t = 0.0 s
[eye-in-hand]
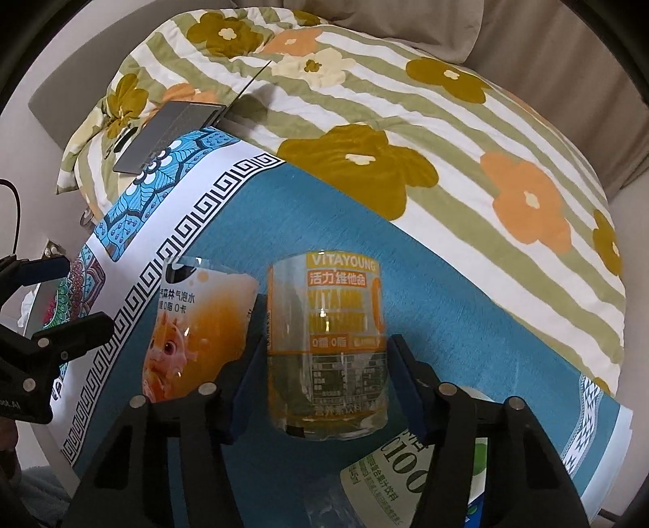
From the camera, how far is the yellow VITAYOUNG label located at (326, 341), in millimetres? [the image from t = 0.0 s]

93 millimeters

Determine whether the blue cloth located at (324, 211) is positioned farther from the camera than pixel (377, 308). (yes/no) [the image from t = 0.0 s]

yes

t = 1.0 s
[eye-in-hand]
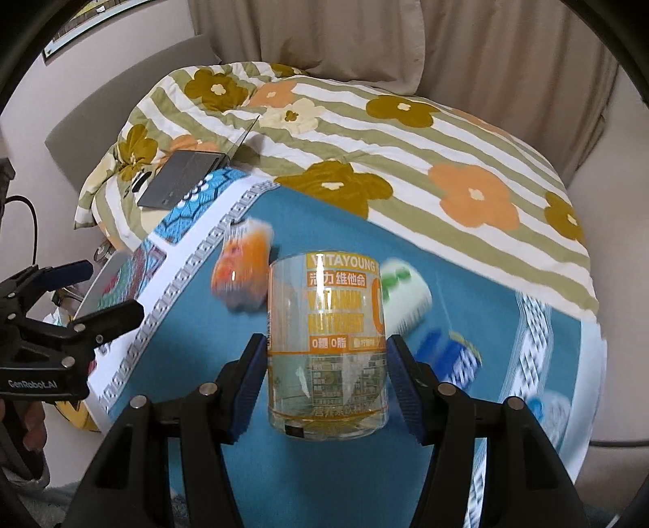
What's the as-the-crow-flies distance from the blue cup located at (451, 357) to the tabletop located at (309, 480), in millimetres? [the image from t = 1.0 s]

173 millimeters

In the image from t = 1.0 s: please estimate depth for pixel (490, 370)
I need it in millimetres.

217 millimeters

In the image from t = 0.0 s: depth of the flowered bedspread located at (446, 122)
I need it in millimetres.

453 millimeters

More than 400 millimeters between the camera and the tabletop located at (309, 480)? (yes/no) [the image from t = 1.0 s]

no

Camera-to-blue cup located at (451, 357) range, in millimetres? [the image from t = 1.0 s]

172 millimeters

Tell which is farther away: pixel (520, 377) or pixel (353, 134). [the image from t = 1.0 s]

pixel (353, 134)

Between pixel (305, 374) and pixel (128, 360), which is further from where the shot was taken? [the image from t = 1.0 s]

pixel (128, 360)

